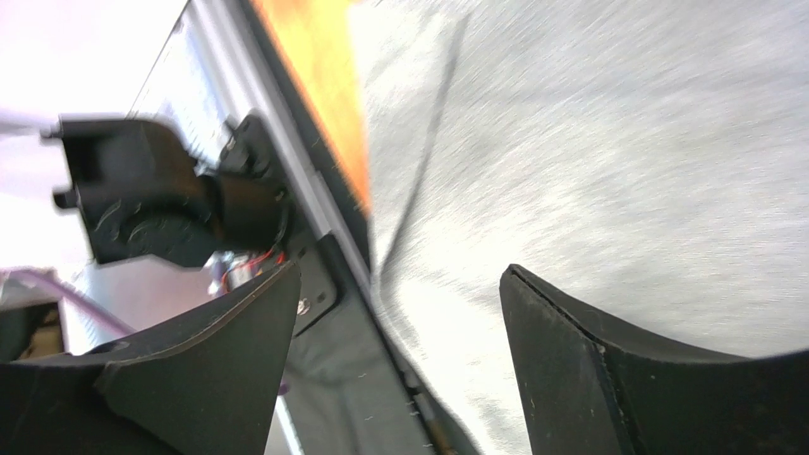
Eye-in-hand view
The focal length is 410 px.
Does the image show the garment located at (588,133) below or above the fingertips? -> above
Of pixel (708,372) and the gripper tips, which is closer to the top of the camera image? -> the gripper tips
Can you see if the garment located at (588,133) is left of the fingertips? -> nope
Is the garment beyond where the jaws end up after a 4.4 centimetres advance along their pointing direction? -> yep
